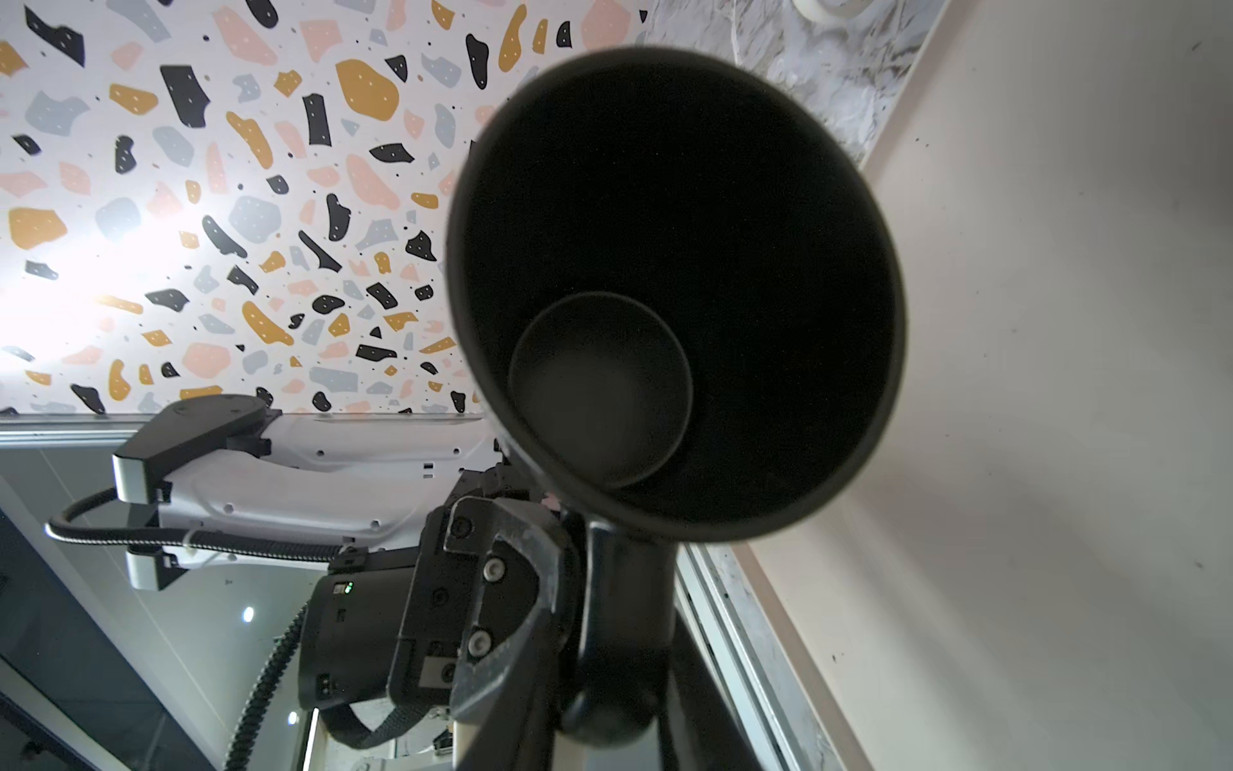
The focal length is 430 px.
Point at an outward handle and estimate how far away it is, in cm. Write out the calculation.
Pixel: (614, 702)
Opposite edges: (580, 630), (670, 642)
Span in the image = sqrt((670 - 580)^2 + (642 - 630)^2) = 91 px
Physical span: about 1.5 cm
Depth = focal length * physical span / span in the image = 430 * 1.5 / 91 = 7.1 cm
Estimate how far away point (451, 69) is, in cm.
52.7
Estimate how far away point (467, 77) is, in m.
0.54
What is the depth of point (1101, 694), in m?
0.14
